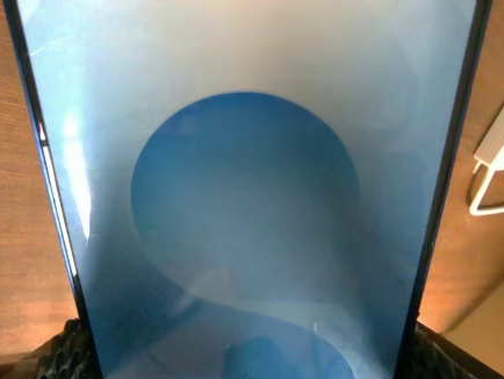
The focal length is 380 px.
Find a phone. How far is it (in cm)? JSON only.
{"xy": [247, 120], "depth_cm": 6.9}
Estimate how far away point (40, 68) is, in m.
0.065
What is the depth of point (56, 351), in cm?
7.6
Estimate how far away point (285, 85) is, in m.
0.066
